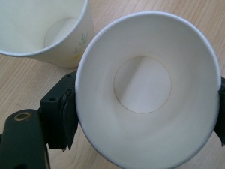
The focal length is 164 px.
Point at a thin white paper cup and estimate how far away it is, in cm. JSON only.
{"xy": [148, 90], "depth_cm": 14.3}
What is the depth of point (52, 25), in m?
0.174
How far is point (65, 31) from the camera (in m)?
0.172
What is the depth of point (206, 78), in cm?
8.7
